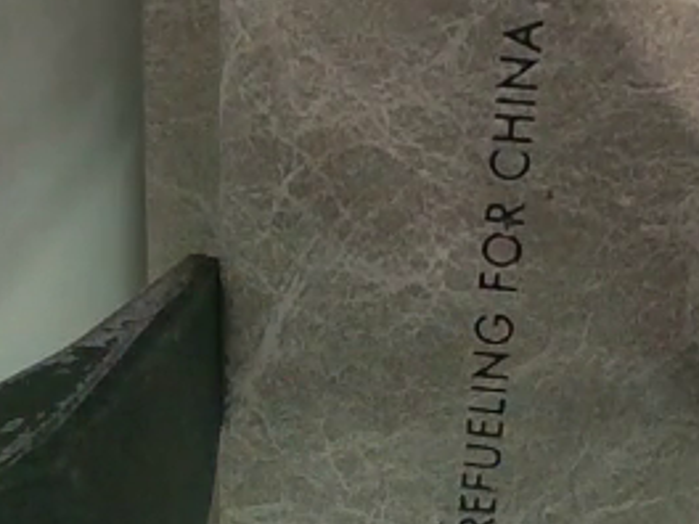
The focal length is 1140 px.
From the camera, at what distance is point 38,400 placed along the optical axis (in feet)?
0.326

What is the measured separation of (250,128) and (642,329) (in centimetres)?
4.7

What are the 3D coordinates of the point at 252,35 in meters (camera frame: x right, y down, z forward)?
(-0.010, -0.024, 0.119)

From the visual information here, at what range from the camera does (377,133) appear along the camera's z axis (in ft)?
0.394

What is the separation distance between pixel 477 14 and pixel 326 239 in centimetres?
3.0

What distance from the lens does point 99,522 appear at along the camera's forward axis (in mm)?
96

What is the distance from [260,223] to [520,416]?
0.036 metres

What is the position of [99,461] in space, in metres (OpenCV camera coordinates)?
(-0.019, 0.016, 0.097)

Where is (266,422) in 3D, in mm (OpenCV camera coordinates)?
(-9, 18, 135)

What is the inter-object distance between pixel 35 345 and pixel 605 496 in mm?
84

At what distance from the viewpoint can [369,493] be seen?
5.35 inches

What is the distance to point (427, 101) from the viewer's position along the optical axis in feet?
0.386

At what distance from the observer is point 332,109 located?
0.120 meters

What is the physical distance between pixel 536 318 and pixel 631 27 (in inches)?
1.32

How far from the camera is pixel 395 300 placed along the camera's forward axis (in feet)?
0.415

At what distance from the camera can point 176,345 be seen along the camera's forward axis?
0.118 meters

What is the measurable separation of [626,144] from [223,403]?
0.055 metres

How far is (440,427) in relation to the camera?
0.430 ft
